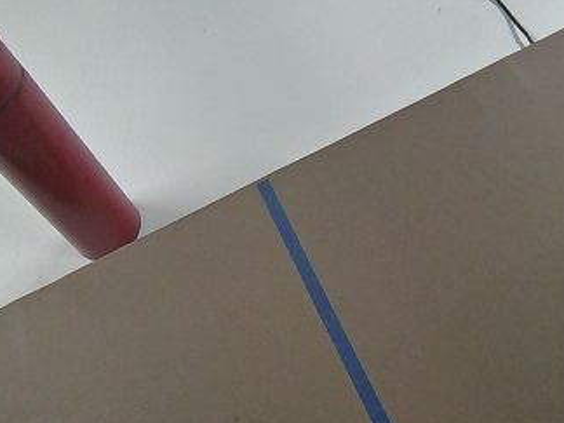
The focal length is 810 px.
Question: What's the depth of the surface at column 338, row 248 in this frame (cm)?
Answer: Looks like 56.9 cm.

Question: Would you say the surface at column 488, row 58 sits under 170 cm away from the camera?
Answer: Yes.

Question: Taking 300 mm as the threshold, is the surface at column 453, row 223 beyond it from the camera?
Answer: Yes.

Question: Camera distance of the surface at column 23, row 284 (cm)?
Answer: Its depth is about 76.6 cm.

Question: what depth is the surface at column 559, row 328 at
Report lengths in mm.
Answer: Depth: 490 mm.

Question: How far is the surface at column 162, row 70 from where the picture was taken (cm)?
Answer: Roughly 87.0 cm from the viewpoint.

